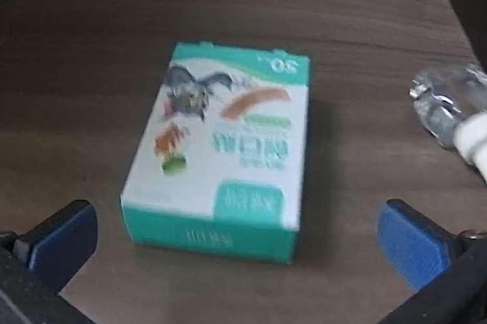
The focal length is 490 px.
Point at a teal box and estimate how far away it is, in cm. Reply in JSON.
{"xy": [214, 180], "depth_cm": 19.2}
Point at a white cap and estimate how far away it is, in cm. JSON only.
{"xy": [480, 140], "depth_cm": 21.6}
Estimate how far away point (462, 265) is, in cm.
8.4
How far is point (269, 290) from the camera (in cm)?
19.0
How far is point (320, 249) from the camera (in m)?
0.204
